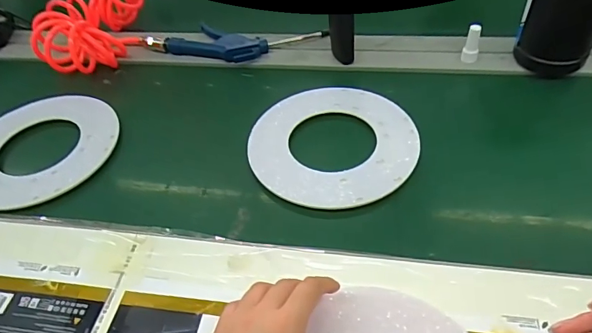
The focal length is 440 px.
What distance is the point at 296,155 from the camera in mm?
545

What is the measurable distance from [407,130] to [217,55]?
0.957 feet

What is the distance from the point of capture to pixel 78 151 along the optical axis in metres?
0.534

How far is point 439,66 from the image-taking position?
60.9 cm

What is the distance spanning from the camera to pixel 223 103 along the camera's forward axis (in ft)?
2.034

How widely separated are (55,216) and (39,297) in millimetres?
108

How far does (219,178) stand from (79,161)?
166mm

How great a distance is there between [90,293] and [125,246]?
0.052 meters

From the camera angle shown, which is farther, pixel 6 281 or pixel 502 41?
pixel 502 41

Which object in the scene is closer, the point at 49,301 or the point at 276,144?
the point at 49,301

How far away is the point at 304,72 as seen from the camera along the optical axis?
2.051ft

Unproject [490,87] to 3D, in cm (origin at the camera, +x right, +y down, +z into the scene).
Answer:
(26.4, -10.7, 60.0)

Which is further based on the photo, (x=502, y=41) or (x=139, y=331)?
(x=502, y=41)

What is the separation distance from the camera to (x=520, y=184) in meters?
0.672

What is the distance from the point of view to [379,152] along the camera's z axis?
497 millimetres

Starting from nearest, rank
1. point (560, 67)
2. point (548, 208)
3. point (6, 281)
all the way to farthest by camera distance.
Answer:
1. point (6, 281)
2. point (560, 67)
3. point (548, 208)

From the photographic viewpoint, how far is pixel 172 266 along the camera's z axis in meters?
0.417

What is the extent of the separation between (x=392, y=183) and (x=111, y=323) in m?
0.297

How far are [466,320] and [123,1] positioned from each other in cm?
69.2

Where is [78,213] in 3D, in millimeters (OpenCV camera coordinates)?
(-244, 53, 496)

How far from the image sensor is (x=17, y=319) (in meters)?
0.392

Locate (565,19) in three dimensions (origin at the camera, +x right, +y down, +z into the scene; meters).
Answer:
(0.328, -0.179, 0.540)

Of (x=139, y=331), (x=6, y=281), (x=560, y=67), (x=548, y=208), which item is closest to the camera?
(x=139, y=331)
